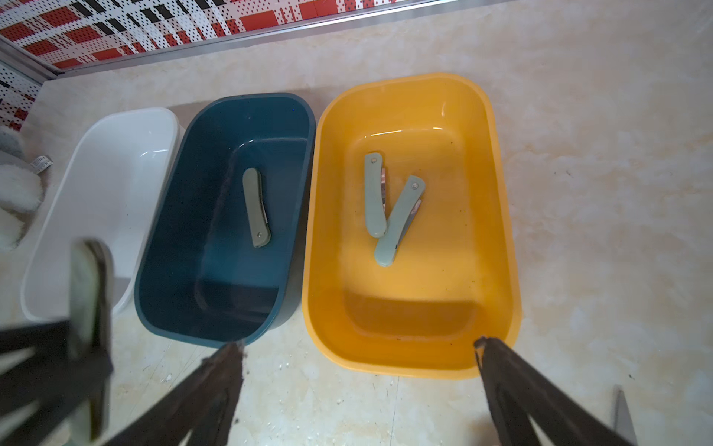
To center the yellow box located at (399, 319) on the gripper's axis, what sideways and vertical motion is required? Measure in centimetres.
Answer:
4.0 centimeters right / 10.4 centimeters down
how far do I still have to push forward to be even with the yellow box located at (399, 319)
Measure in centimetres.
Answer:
roughly 11.8 centimeters
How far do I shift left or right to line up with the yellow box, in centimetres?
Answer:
4.0 centimeters right
